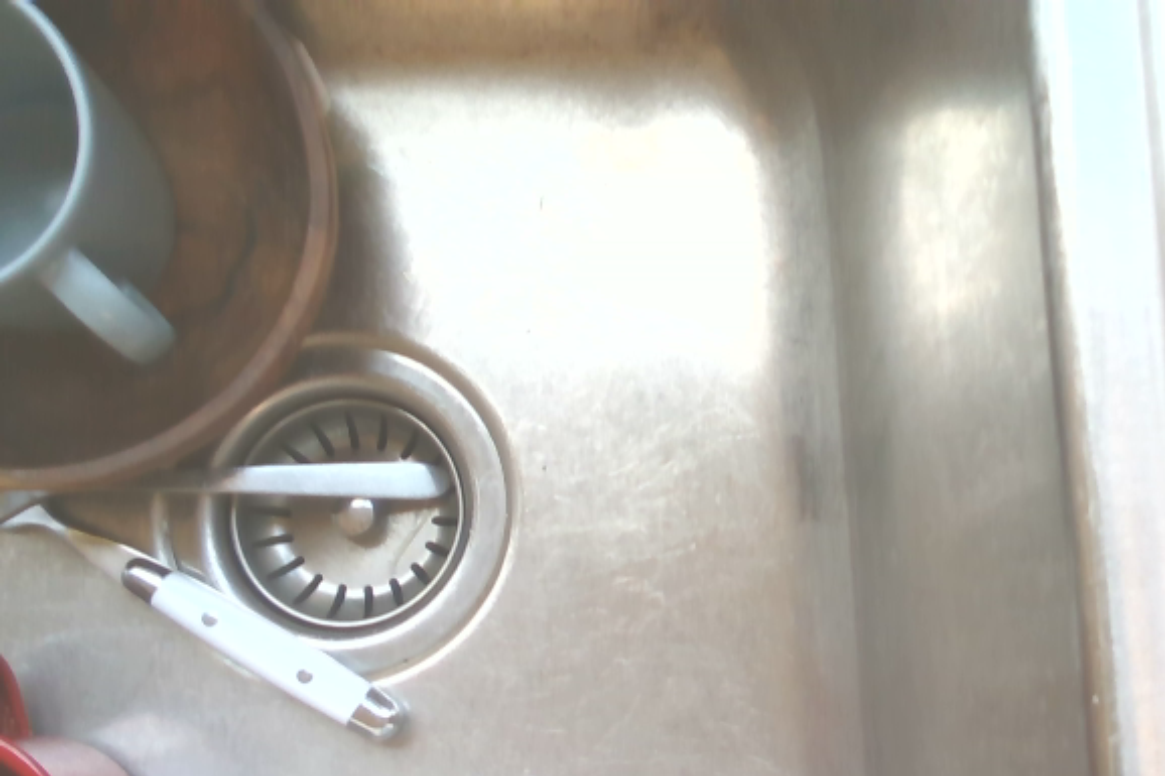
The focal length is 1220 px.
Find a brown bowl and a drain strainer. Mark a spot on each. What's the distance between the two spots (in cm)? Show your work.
Brown bowl: at (208, 75), depth ≈ 39.5 cm
Drain strainer: at (355, 563), depth ≈ 41.4 cm
Gap across the image ≈ 16.3 cm
Depth gap = 41.4 - 39.5 = 1.9 cm
Straight-line distance = √(gap across the image² + depth gap²) = √(16.3² + 1.9²) = 16.4 cm
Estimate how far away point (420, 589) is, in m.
0.411
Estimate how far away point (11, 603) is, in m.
0.406
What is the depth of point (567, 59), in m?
0.416
